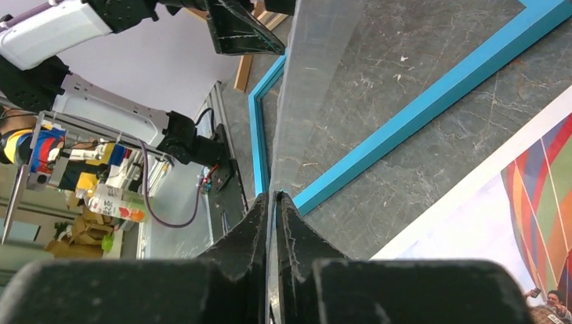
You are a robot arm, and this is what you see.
Please determine whether the surface at (212, 162) is closer to the camera than the surface at (191, 97).
a) Yes
b) No
a
Quick one: the surface at (353, 154) or the surface at (26, 234), which is farther out from the camera?
a) the surface at (353, 154)
b) the surface at (26, 234)
b
Which one is deeper in the image, the surface at (560, 271) or the surface at (36, 213)?
a) the surface at (560, 271)
b) the surface at (36, 213)
b
depth from camera for the surface at (197, 181)
a) 845 millimeters
b) 392 millimeters
a
If I drew a straight line from the surface at (197, 181) to the surface at (191, 97), how long would it be?
a) 304 millimeters
b) 579 millimeters
a
